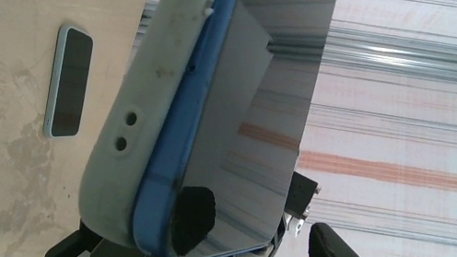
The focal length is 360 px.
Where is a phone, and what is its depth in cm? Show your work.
Pixel: (65, 99)
Edge pixels: (60, 136), (77, 27)
Size in the image = √((77 − 60)² + (136 − 27)²) = 110 px
True size ≈ 15.1 cm
Distance = focal length × true size ÷ size in the image = 360 × 15.1 ÷ 110 = 49.4 cm
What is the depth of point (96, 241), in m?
0.149
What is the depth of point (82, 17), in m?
0.513
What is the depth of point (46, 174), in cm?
48.3
